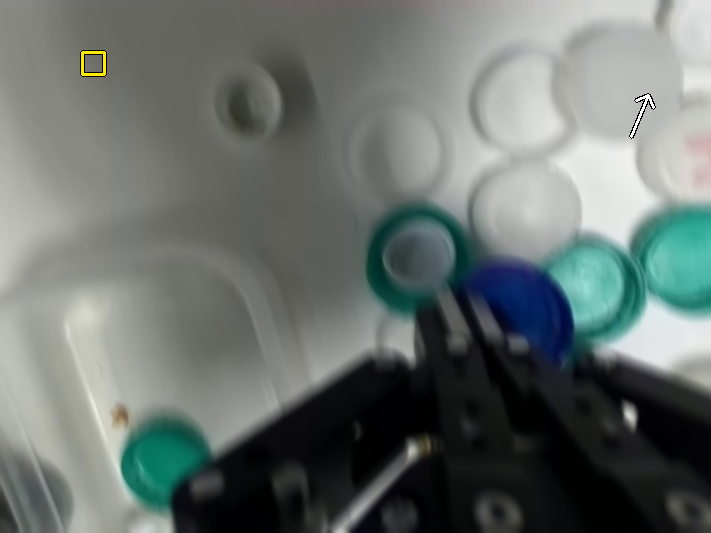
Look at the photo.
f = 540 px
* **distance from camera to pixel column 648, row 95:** 19.8 cm
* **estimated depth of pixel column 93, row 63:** 22.5 cm
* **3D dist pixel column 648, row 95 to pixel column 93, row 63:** 21.8 cm
